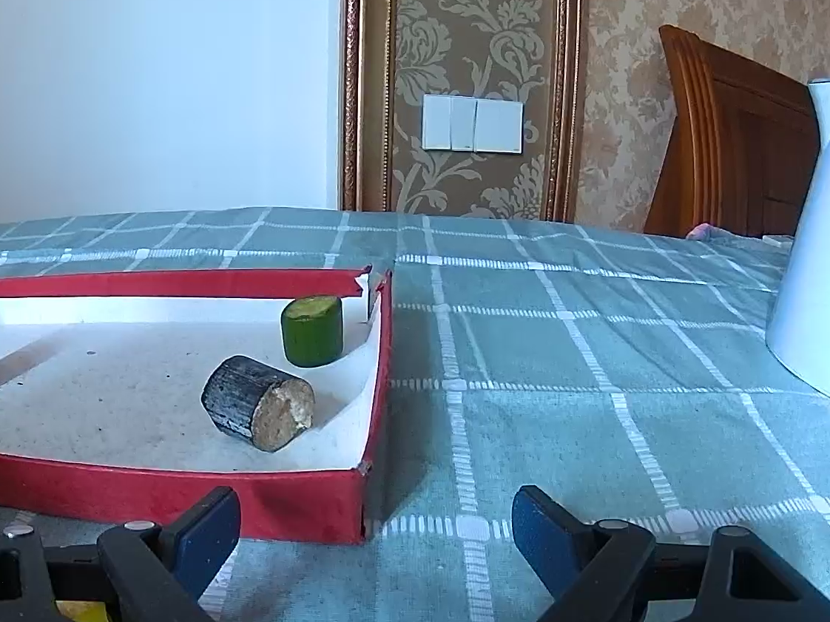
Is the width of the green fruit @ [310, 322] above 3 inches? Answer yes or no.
No.
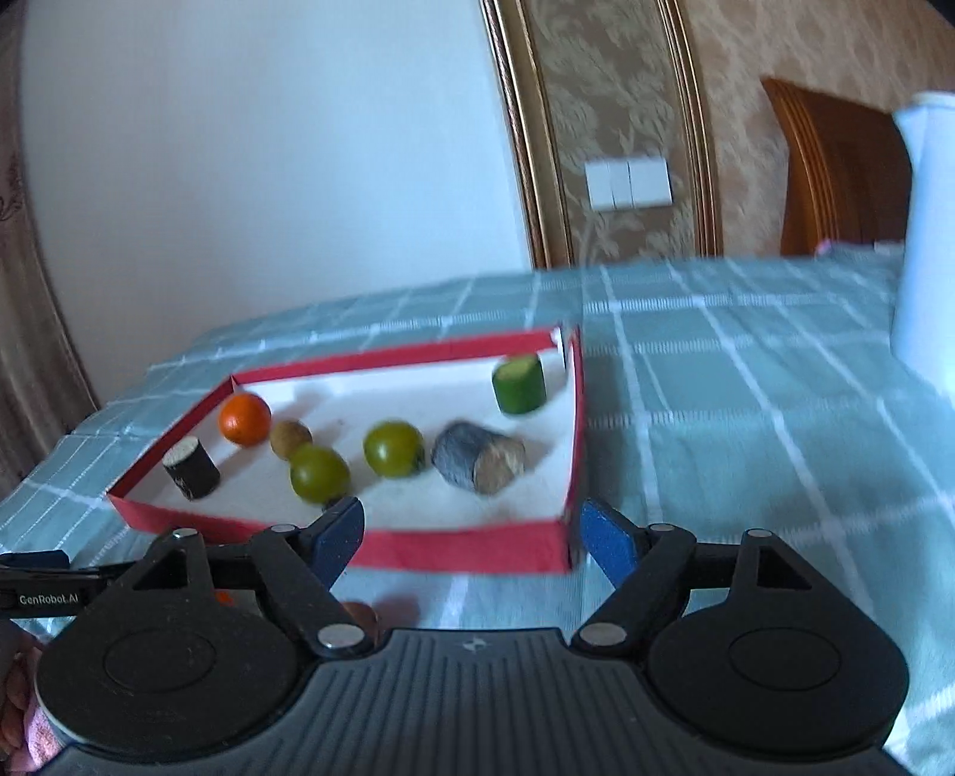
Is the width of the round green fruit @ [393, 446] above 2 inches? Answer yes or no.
No.
